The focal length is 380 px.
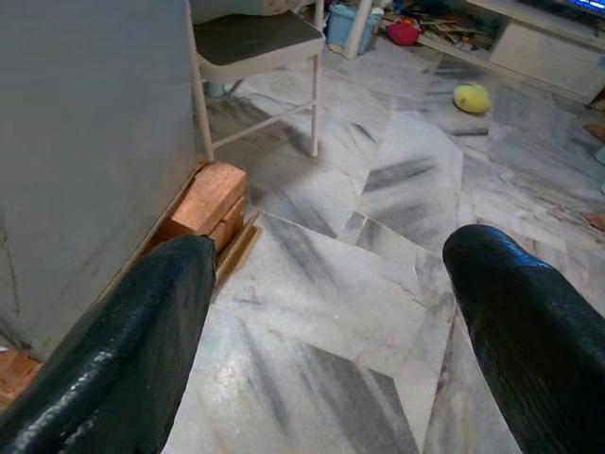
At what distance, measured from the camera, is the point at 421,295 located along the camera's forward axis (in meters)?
1.015

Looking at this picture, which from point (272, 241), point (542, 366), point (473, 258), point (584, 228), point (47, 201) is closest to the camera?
point (542, 366)

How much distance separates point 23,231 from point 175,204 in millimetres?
391

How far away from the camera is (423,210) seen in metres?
1.234

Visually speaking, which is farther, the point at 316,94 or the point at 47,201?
the point at 316,94

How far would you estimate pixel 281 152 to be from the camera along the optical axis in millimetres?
1279

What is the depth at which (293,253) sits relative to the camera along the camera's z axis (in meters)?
1.019

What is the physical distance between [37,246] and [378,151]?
1.150 meters

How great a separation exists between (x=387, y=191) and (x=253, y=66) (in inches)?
23.78

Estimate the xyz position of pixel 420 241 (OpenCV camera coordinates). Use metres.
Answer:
(0.349, 0.057, 1.142)

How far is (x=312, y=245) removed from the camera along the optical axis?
105.0 centimetres

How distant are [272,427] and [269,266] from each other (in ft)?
1.225

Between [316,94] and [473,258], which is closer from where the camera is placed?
[473,258]

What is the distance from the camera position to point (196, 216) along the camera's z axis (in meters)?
0.790

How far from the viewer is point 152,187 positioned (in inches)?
26.25

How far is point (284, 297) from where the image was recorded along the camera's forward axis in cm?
93.2

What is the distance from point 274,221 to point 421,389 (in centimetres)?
55.7

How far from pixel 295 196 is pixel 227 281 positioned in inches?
14.13

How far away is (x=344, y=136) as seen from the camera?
4.626ft

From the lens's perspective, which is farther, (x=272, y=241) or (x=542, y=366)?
(x=272, y=241)

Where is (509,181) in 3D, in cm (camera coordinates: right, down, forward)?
(77.6, -15.6, 143.8)

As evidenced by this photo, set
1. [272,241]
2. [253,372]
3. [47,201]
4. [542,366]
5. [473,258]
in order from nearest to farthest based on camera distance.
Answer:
[542,366] → [473,258] → [47,201] → [253,372] → [272,241]

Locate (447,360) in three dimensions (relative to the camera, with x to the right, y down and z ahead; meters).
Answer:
(0.344, 0.330, 0.909)
